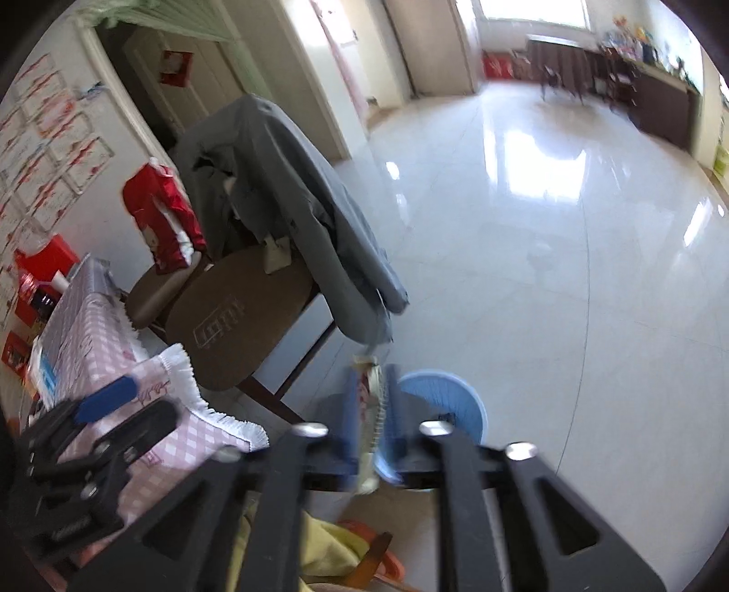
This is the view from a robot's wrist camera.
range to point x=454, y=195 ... 1.251 m.
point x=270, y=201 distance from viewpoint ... 0.495 m.
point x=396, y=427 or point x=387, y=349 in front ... Point x=396, y=427.
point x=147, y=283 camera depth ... 0.869 m.
